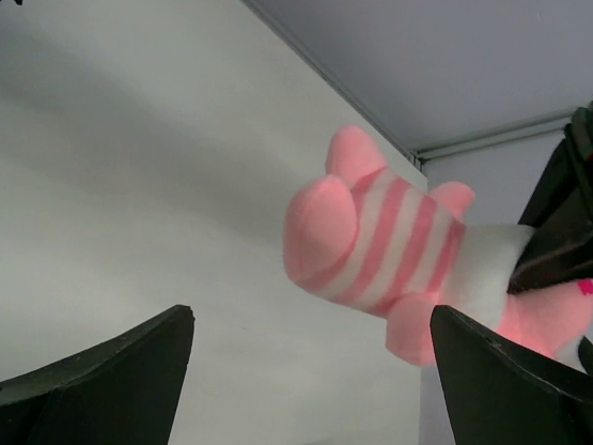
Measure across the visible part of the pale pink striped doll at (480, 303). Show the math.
True size ~ 16.5 cm
Endpoints: (305, 187), (581, 370)
Apparent size = sqrt((581 - 305)**2 + (370 - 187)**2) = 331 px
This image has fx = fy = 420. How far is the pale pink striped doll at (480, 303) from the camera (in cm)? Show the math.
Distance from the camera = focal length * true size / apparent size = 420 * 16.5 / 331 = 20.9 cm
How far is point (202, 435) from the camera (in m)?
0.373
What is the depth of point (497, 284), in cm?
20.3
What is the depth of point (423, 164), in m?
0.880
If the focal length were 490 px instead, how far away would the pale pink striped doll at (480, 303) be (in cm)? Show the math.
Distance from the camera = focal length * true size / apparent size = 490 * 16.5 / 331 = 24.4 cm
